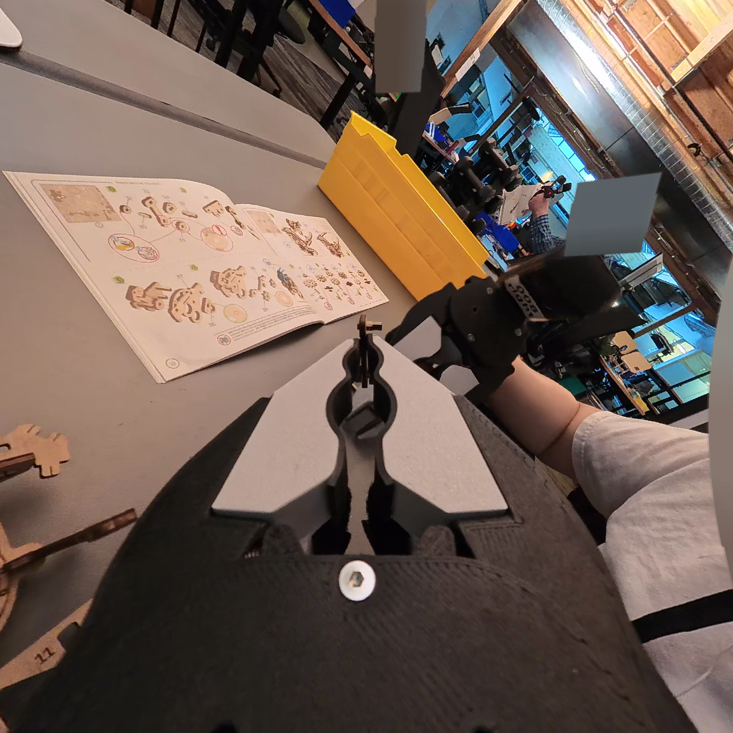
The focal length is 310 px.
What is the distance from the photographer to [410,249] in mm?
452

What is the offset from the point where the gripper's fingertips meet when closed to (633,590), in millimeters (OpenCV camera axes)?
(214, 194, 93)

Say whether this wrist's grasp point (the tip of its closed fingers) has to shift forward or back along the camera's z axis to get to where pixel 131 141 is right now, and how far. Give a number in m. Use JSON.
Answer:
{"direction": "forward", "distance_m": 0.090}

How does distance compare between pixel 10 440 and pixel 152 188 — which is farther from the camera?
pixel 152 188

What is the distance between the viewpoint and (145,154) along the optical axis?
24.6cm

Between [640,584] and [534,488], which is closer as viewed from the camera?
[534,488]

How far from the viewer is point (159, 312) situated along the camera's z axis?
0.178m

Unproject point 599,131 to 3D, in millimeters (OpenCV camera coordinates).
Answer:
(3630, -3672, 4798)

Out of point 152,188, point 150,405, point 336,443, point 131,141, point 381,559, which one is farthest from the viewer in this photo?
point 131,141

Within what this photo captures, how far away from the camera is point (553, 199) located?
246.2cm

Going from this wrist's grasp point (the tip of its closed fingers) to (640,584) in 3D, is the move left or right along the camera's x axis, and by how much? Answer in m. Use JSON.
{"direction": "right", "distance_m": 0.220}

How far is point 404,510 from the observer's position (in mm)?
70

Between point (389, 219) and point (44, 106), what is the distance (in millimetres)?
345

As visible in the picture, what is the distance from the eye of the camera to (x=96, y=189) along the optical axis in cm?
18.9

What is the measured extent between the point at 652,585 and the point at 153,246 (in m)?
0.439

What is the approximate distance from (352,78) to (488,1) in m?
4.781

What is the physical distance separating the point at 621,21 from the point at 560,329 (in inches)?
189.74

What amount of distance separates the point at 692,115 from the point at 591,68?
1417 millimetres

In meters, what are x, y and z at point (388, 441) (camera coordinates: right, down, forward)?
(0.006, 0.020, 0.080)

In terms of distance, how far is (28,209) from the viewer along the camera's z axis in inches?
6.37

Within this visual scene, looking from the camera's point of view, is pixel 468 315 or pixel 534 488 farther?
pixel 468 315

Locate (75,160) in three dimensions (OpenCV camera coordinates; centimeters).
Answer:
(-18.7, -13.3, 19.8)

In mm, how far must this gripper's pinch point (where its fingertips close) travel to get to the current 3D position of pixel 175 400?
105

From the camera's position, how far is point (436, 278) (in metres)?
0.458

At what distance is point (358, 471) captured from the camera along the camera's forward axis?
0.219m

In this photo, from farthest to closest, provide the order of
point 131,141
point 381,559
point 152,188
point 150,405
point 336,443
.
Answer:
1. point 131,141
2. point 152,188
3. point 150,405
4. point 336,443
5. point 381,559

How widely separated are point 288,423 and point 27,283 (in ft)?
0.518
